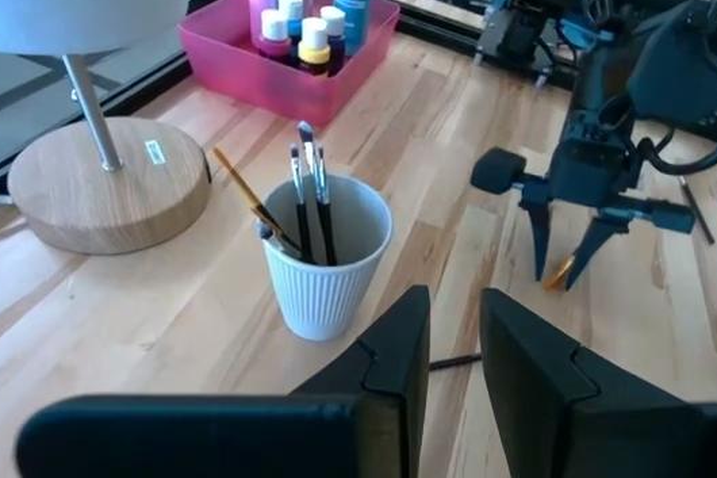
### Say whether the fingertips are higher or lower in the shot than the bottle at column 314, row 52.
Lower

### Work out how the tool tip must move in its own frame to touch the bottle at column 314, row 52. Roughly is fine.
Left by 12 centimeters, up by 8 centimeters, forward by 42 centimeters

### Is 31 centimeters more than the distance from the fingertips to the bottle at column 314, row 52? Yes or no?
No

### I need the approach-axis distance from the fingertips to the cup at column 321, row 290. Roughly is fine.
14 centimeters

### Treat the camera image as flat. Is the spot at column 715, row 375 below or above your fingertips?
Below

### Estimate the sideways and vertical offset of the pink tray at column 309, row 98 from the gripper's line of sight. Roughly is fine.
Left by 13 centimeters, up by 4 centimeters

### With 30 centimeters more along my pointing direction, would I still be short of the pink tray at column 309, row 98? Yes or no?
Yes

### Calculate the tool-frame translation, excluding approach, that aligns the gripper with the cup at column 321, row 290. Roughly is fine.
Left by 7 centimeters, down by 7 centimeters

